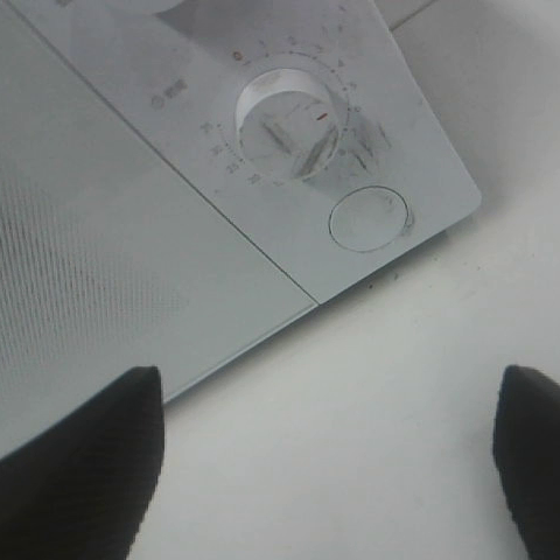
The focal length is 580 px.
Determine if the end effector, advanced 200 millimetres along its pointing direction, would still be short of the round button at (369, 218). Write 1 for yes and 0 for no.
0
How far to the left or right of where the gripper is pointing is the round button at (369, 218)?
21 millimetres to the right.
